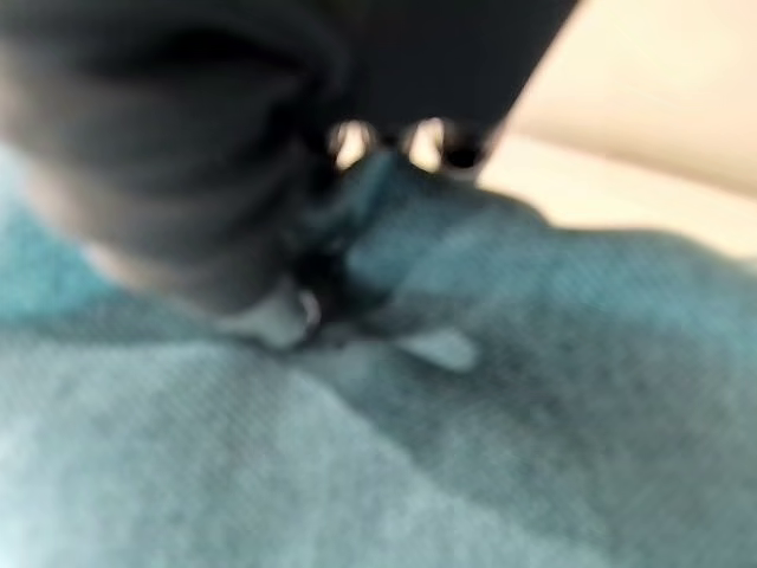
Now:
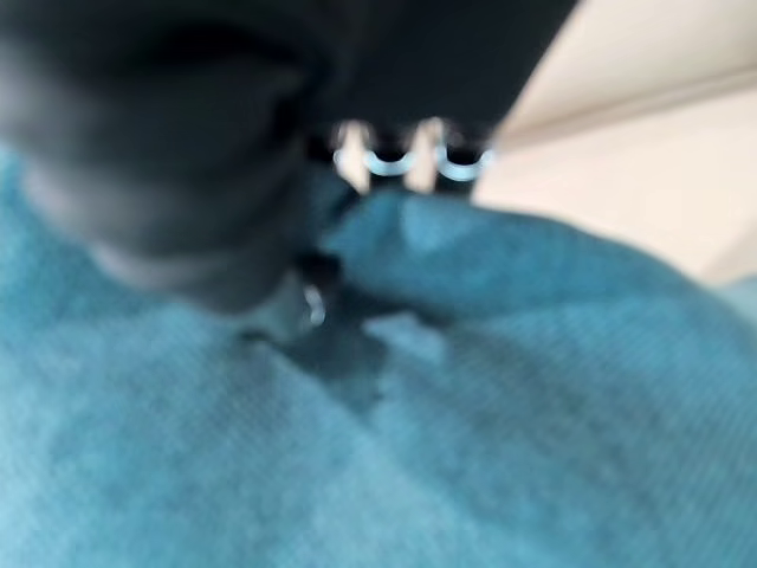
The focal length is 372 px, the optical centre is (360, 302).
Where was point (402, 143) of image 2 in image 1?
on the gripper
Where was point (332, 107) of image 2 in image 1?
on the gripper
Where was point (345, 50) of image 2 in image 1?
on the gripper
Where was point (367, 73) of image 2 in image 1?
on the gripper
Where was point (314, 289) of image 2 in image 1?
on the gripper
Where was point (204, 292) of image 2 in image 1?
on the gripper
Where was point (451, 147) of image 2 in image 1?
on the gripper
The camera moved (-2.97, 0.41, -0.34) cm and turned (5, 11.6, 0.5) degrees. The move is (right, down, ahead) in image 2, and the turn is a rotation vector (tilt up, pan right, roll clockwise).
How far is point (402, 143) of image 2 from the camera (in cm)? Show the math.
Match in image 1: it moves with the camera, so can't triangulate
Depth by eye ≈ 10.6 cm
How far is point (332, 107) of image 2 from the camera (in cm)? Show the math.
Match in image 1: it moves with the camera, so can't triangulate
Depth by eye ≈ 6.3 cm
